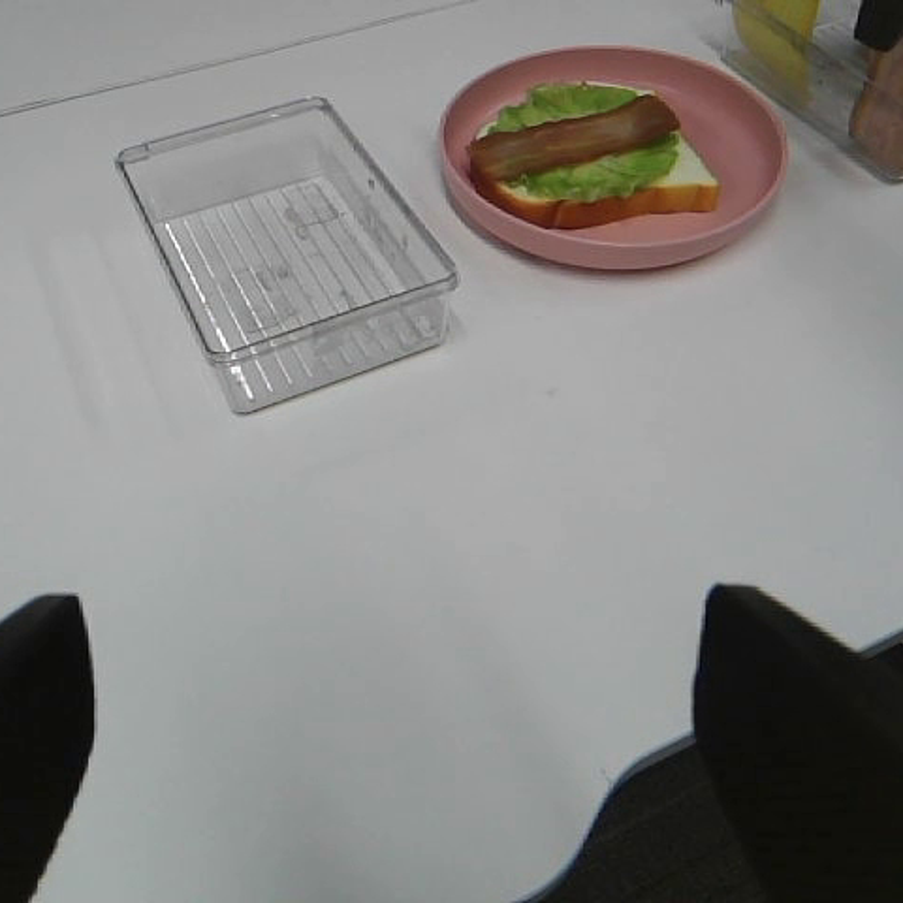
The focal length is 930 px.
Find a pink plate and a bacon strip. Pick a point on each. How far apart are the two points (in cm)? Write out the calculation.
Pink plate: pixel (730, 126), depth: about 59.5 cm
Bacon strip: pixel (501, 155), depth: about 56.1 cm
Difference across the image: about 15.2 cm
Depth difference = 59.5 - 56.1 = 3.4 cm
Total distance = sqrt(difference across the image^2 + depth difference^2) = sqrt(15.2^2 + 3.4^2) = 15.6 cm
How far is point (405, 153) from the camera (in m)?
0.620
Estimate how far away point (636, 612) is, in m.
0.395
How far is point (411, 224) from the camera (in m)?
0.498
